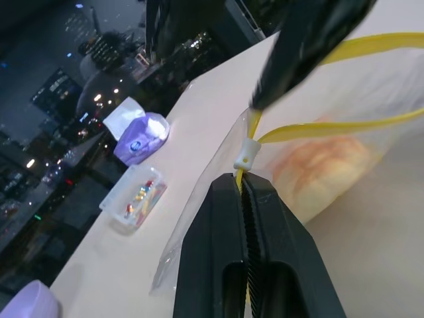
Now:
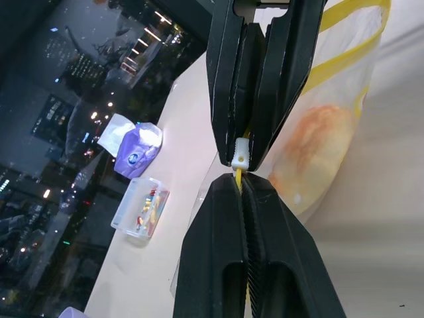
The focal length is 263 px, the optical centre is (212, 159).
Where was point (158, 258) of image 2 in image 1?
[142, 248]
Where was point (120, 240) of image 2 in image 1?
[104, 224]
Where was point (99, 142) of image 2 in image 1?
[105, 121]
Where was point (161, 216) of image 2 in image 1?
[153, 209]
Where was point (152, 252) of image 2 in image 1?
[136, 242]
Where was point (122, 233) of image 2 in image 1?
[108, 216]
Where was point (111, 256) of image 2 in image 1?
[90, 238]
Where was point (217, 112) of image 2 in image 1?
moved
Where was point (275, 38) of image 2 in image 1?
moved
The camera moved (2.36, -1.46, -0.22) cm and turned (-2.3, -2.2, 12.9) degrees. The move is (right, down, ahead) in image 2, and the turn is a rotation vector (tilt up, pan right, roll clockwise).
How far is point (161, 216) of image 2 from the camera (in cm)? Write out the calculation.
In image 1: (153, 209)
Lens distortion: small
Corrected for the turn = (153, 209) rotated by (2.3, 2.2, -12.9) degrees = (175, 208)
Shift in x = 175 - 161 = 14 px
Pixels from centre = 175 - 212 = -37 px
Depth = (focal length * move right - pixels from centre * move ahead) / shift = (263 * 2.36 - (-37) * (-0.22)) / 14 = (620.68 - 8.14) / 14 = 612.54 / 14 = 43.8 cm
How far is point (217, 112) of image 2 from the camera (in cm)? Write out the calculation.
In image 1: it moved, so can't triangulate
Depth by eye: about 9.4 cm
